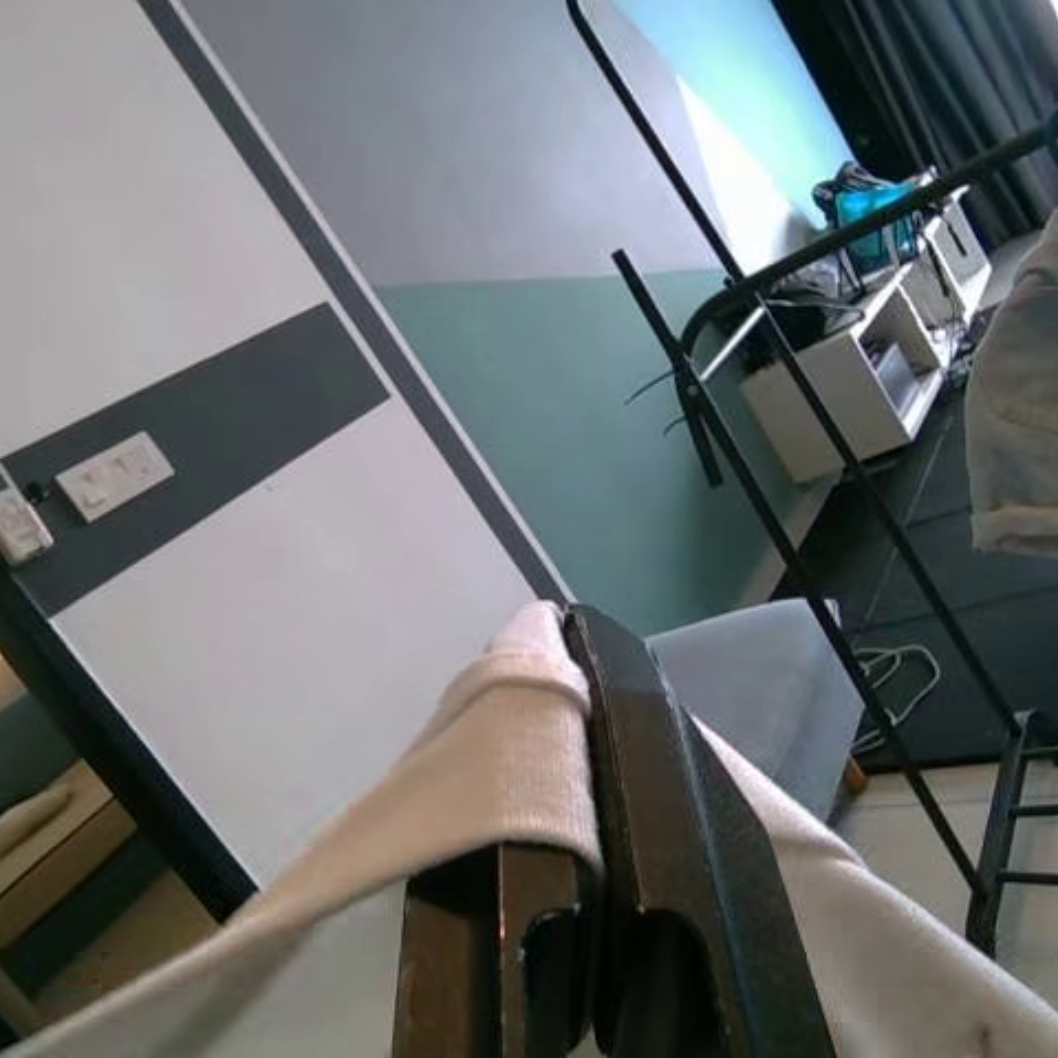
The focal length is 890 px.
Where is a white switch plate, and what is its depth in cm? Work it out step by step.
Pixel: (109, 479)
Edge pixels: (72, 500), (161, 452)
Size in the image = √((161 − 72)² + (500 − 452)²) = 101 px
Physical size ≈ 13.9 cm
Depth = focal length × physical size ÷ size in the image = 890 × 13.9 ÷ 101 = 122.5 cm
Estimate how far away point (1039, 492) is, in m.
0.636
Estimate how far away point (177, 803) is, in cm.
116.7
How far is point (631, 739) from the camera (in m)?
0.075
